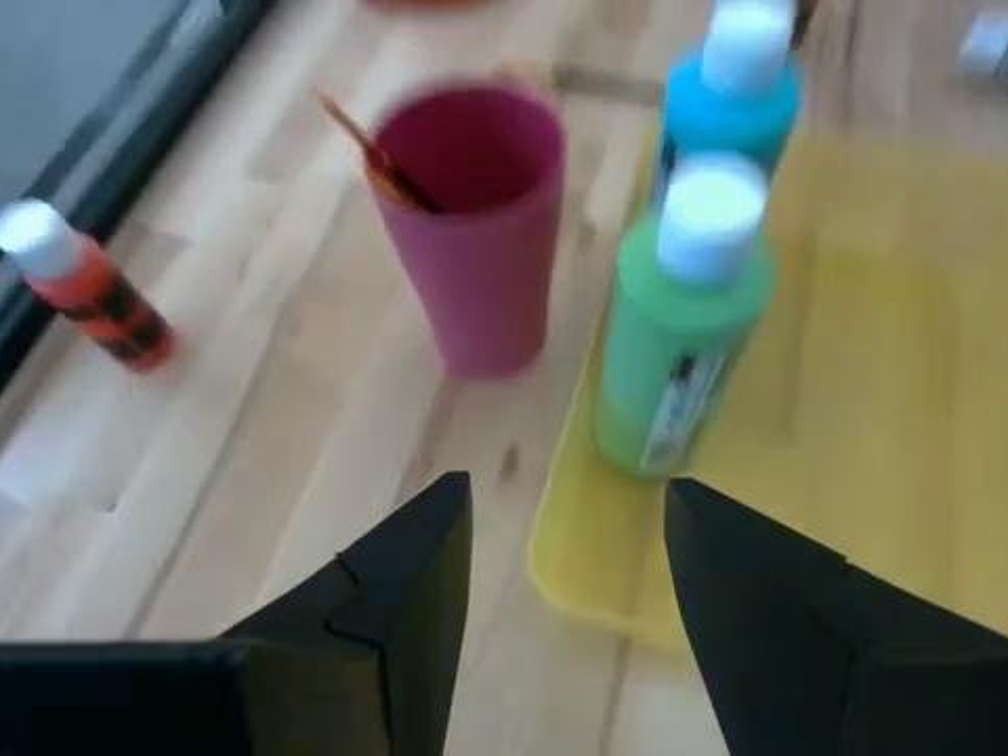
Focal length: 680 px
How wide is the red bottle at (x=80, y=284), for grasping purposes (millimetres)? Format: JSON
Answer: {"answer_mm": 33}
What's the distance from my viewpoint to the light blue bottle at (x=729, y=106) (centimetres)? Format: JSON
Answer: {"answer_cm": 23.8}
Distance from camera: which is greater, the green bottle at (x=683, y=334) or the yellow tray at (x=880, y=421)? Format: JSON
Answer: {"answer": "yellow tray"}
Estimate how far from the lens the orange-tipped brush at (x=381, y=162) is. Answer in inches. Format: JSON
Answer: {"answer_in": 10.0}
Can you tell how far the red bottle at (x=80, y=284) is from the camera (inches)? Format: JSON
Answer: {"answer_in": 12.0}
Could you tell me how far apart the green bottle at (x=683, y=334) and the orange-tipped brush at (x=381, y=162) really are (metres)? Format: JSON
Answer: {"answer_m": 0.130}
